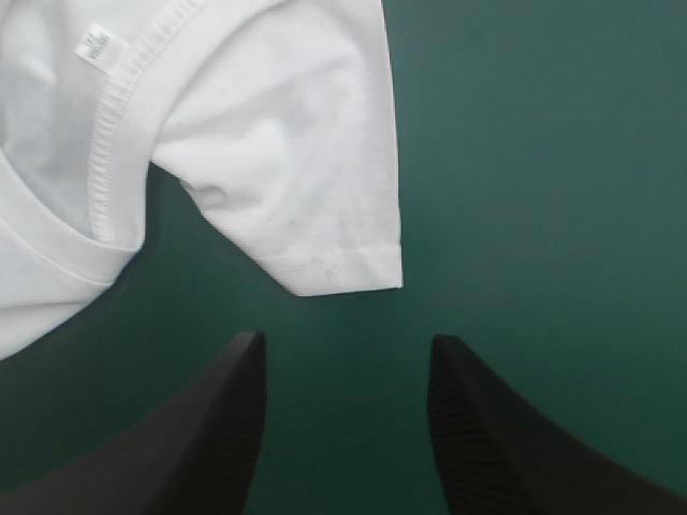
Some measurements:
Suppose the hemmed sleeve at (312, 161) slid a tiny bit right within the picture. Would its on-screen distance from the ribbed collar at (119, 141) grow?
yes
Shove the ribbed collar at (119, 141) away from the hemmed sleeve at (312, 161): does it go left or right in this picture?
left
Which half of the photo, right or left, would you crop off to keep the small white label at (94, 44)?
right
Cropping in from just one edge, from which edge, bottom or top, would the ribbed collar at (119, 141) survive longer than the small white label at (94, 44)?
top
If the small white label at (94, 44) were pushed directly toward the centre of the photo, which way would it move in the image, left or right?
right
